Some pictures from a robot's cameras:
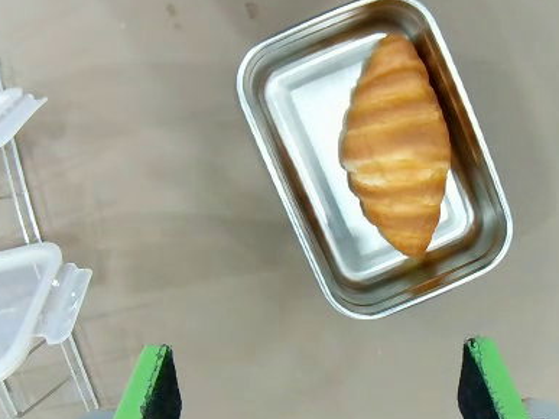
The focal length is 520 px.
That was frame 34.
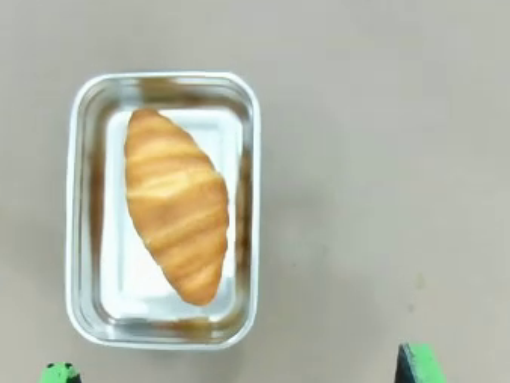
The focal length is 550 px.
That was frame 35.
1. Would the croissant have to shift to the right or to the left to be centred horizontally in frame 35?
right
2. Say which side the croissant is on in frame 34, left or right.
right
